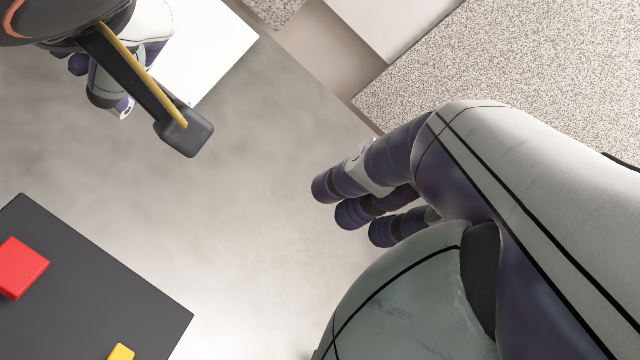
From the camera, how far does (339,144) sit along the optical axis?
805mm

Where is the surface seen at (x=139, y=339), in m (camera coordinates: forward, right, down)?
(0.405, -0.150, 0.133)

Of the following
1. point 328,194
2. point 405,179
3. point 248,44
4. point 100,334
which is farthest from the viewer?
point 248,44

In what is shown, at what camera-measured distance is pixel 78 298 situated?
391 mm

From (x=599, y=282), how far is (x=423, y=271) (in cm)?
2.8

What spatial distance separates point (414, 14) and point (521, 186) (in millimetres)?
1335

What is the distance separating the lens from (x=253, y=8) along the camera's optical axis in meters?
1.436

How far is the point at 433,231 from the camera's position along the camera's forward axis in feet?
0.287

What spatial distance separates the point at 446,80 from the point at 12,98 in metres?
1.128

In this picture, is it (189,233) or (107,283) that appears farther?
(189,233)

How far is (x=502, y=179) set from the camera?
3.39 inches

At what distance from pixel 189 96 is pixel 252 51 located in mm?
181

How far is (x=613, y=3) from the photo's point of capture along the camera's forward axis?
1.127 meters

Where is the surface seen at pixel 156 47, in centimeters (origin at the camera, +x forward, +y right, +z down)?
(31.9, -10.7, -8.7)

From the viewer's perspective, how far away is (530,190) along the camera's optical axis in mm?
79

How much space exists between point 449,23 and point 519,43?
185 millimetres

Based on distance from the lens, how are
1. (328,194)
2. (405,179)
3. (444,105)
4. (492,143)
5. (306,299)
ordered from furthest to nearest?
(306,299) → (328,194) → (405,179) → (444,105) → (492,143)

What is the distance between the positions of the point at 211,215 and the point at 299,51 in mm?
1097

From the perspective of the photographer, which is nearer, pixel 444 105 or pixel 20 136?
pixel 444 105

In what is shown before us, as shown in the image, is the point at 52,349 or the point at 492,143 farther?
the point at 52,349

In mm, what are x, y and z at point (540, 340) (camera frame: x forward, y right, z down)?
(62, 28, 20)

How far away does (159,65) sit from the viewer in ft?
2.066

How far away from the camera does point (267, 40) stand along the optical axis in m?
0.813
